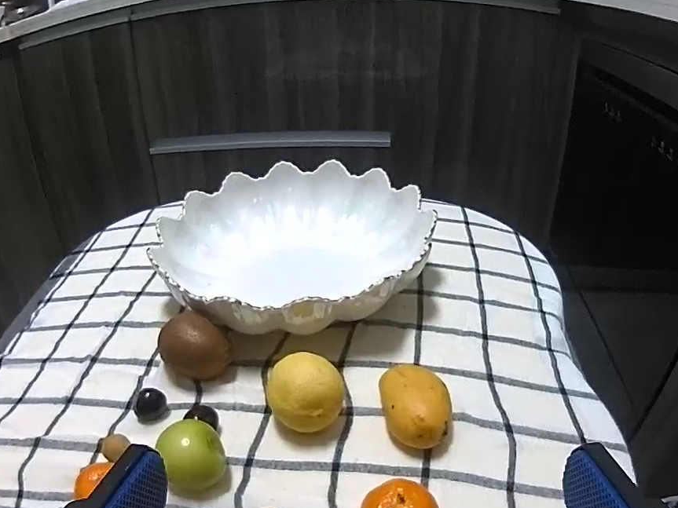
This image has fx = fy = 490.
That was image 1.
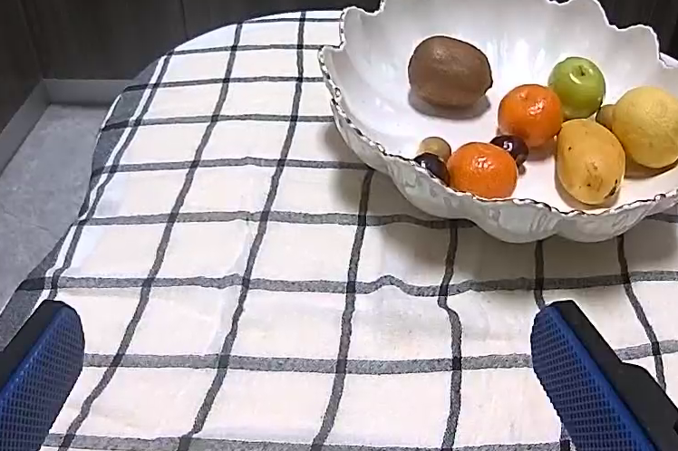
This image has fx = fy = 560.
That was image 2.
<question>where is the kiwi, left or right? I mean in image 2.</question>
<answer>right</answer>
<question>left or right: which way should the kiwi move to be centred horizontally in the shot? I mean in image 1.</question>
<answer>right</answer>
